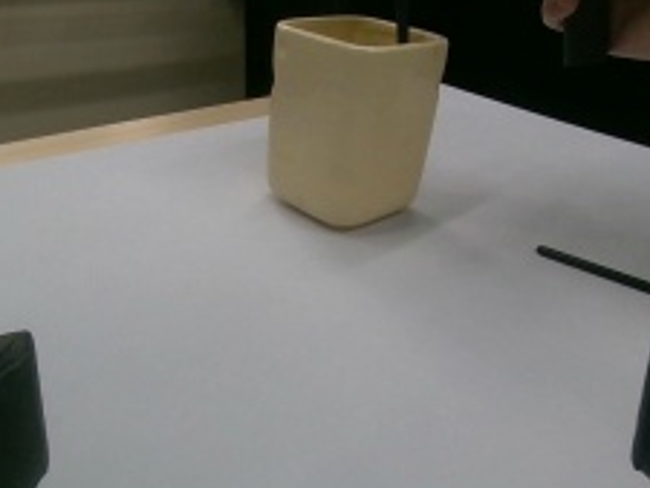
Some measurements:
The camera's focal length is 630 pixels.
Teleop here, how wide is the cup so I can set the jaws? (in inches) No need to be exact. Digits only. 4
